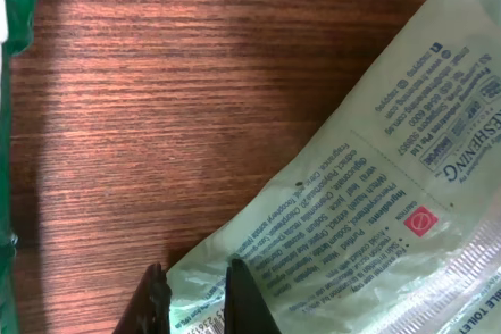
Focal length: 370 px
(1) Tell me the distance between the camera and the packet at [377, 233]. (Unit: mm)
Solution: Somewhere near 88mm.
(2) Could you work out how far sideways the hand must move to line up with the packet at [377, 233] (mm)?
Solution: Looks like 42mm to the right.
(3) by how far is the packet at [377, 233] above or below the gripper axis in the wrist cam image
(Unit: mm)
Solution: Just 16mm up.
